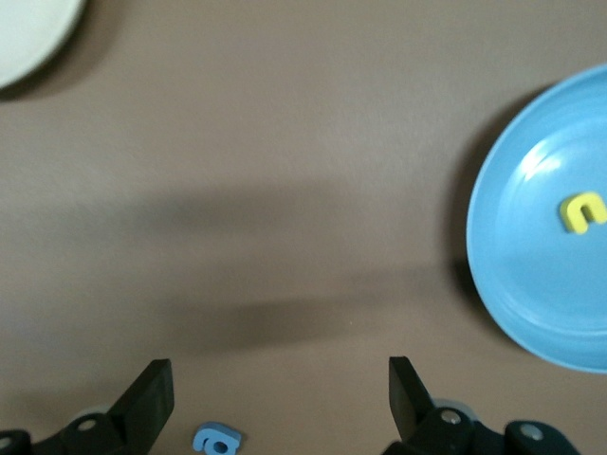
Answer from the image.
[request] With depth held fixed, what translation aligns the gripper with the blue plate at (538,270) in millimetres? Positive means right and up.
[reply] (173, 20)
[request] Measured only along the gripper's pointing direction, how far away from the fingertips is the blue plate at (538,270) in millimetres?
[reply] 90
